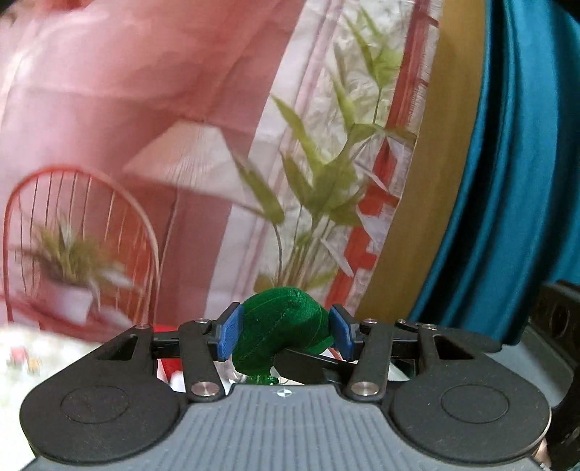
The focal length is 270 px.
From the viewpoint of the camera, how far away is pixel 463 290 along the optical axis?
2.211 ft

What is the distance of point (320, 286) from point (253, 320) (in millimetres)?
502

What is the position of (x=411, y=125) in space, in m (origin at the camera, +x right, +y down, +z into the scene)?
(0.317, -0.297, 0.581)

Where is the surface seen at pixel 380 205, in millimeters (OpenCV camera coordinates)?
(227, -93, 618)

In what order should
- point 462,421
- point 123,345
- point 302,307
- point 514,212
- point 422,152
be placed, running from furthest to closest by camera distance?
point 422,152
point 514,212
point 302,307
point 123,345
point 462,421

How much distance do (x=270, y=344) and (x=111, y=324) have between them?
1.787 ft

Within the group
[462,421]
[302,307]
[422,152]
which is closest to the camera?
[462,421]

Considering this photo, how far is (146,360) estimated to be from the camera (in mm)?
70

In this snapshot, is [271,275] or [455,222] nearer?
[271,275]

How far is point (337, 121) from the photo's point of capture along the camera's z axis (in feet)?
1.729

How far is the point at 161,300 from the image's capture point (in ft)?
1.748

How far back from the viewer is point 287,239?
1.886 ft

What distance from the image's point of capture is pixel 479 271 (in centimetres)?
60.7

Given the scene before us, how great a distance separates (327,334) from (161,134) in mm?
462

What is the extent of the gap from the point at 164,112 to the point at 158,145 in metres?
0.065

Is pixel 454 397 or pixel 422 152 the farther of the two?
pixel 422 152

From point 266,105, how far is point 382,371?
1.689ft

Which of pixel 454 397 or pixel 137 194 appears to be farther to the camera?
pixel 137 194

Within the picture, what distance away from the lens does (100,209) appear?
440mm

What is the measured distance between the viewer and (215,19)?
0.387 m

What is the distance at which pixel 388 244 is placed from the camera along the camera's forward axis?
0.674 metres

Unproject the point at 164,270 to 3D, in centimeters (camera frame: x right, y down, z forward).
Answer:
(-24.5, 5.2, 51.6)

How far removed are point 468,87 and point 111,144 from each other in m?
1.007
